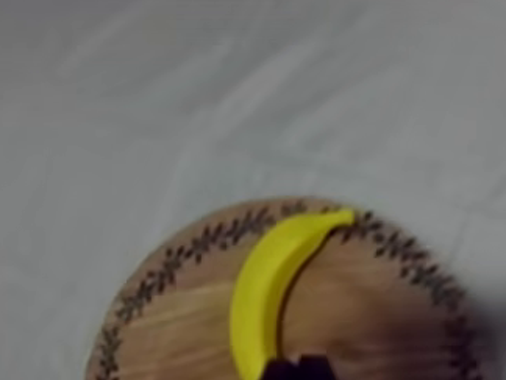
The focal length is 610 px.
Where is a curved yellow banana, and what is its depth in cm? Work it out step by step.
Pixel: (288, 244)
Edges: (233, 357), (314, 215)
Size in the image = √((314 − 233)² + (357 − 215)²) = 163 px
Real size ≈ 11.0 cm
Distance from the camera = focal length × real size ÷ size in the image = 610 × 11.0 ÷ 163 = 41.2 cm
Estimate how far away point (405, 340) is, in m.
0.389
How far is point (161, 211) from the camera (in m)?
0.488
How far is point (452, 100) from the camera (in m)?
0.445
